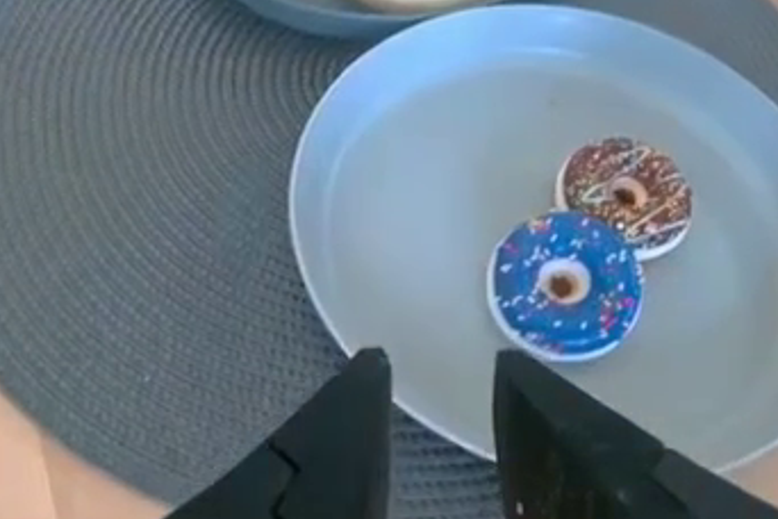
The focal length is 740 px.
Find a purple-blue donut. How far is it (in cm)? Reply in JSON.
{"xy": [567, 283], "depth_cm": 23.6}
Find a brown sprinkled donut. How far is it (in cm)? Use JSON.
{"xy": [622, 183], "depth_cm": 26.6}
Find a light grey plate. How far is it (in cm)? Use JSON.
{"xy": [456, 114], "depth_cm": 29.2}
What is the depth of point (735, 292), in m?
0.258
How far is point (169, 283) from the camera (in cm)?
25.3
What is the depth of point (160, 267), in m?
0.256
